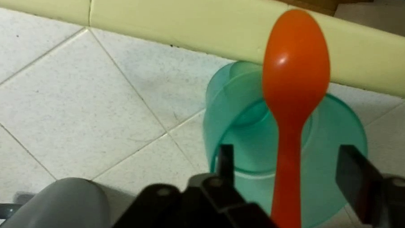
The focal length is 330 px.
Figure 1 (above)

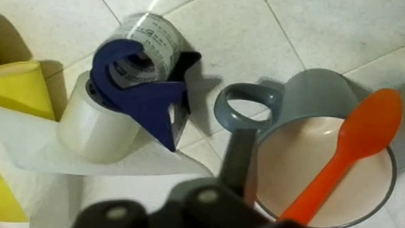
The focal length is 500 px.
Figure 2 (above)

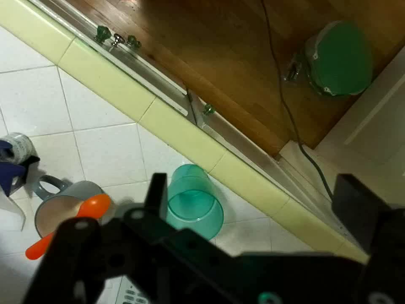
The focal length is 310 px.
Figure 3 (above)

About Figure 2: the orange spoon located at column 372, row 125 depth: 12 in
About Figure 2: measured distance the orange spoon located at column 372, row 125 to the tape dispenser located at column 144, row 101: 6 in
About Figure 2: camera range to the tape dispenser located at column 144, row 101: 15 in
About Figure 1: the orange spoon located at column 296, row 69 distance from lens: 6 in
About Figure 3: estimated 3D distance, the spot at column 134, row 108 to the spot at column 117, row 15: 38 in
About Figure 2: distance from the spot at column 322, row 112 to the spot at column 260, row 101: 3 in
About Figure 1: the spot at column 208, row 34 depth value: 11 in
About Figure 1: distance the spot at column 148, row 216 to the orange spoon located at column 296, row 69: 4 in
